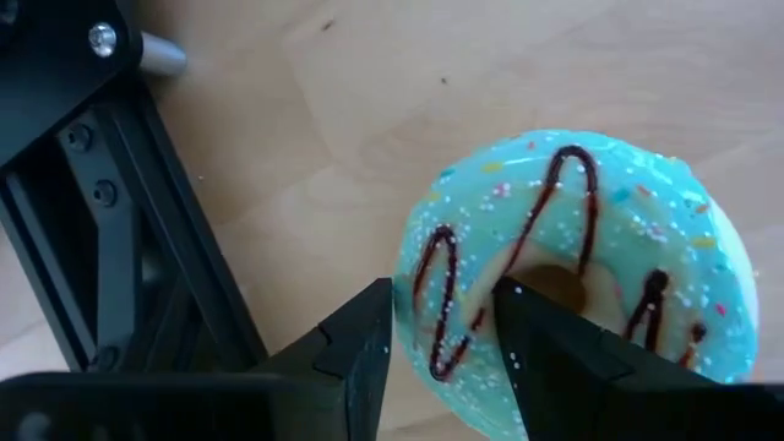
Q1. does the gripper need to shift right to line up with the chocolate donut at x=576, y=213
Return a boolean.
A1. true

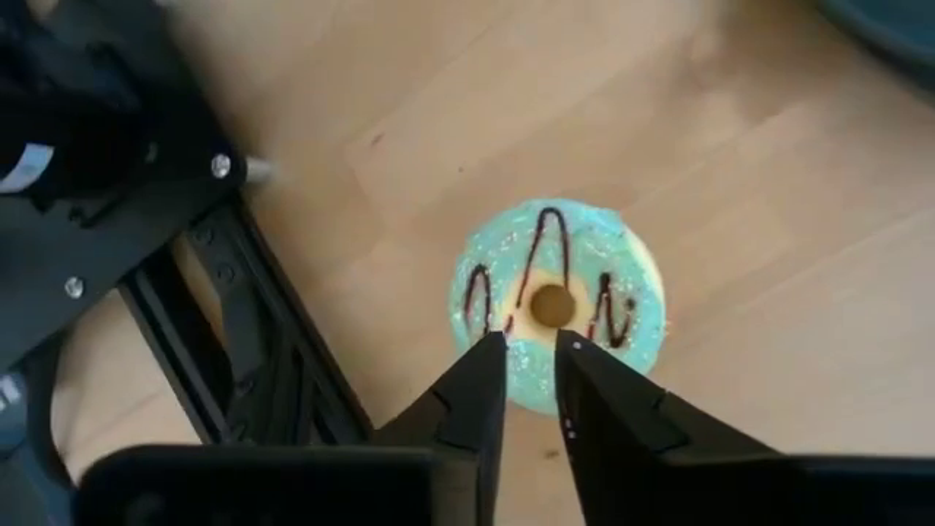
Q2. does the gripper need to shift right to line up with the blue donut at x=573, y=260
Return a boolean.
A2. true

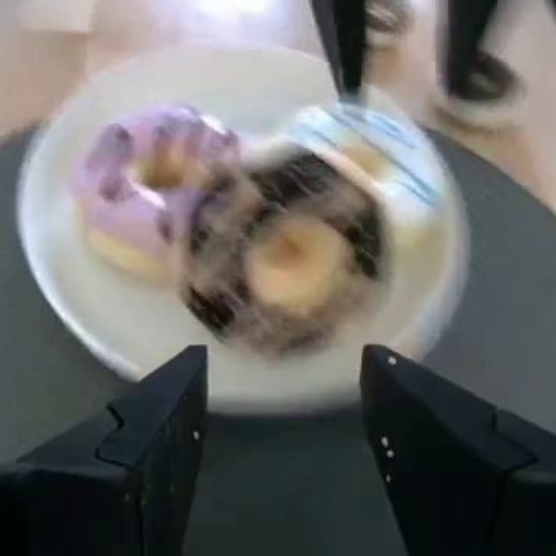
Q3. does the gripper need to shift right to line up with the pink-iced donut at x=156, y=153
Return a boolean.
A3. false

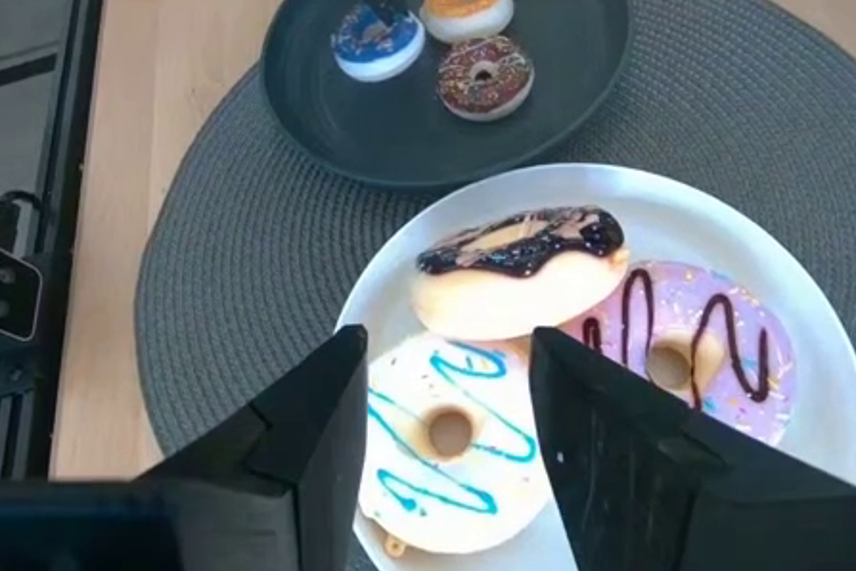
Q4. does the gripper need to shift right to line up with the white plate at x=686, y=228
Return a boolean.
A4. true

